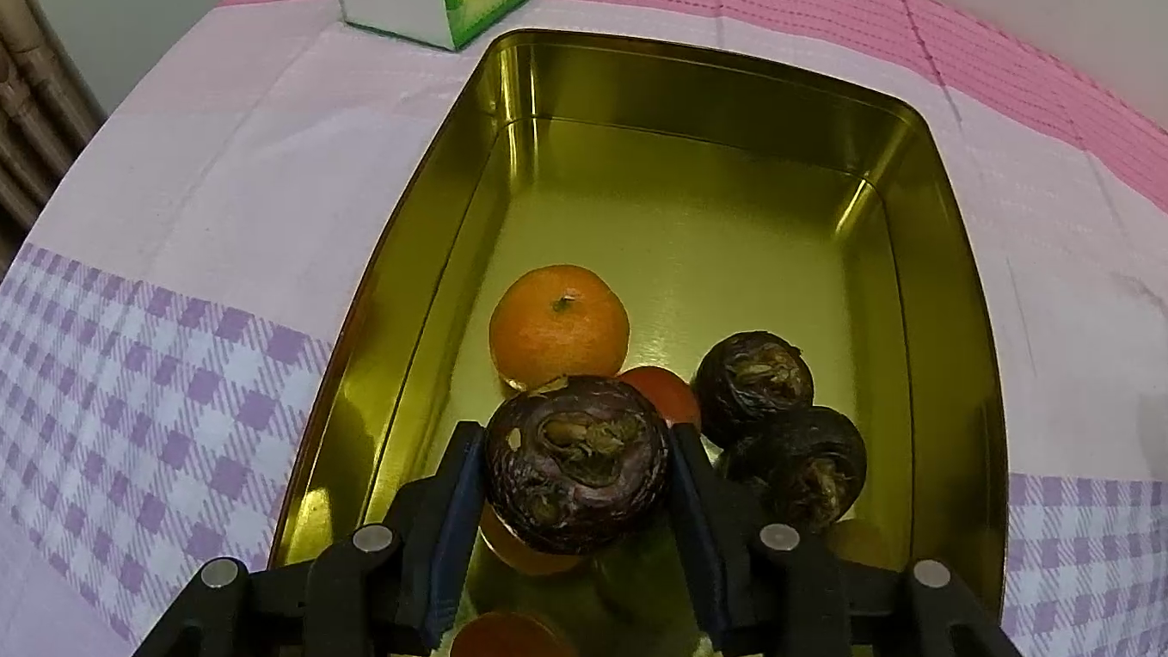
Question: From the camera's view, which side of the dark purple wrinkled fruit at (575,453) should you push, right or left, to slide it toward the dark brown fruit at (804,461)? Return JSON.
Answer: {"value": "left"}

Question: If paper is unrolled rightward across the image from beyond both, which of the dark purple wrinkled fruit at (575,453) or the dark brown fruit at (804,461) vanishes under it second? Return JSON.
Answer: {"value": "the dark brown fruit"}

